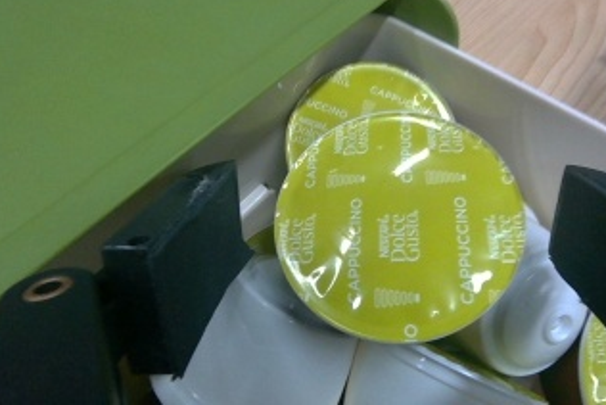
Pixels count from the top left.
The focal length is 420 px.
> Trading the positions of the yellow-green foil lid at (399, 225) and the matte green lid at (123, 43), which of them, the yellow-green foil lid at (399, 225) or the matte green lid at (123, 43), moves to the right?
The matte green lid.
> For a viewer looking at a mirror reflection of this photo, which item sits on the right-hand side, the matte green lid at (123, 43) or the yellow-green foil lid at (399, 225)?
The matte green lid.
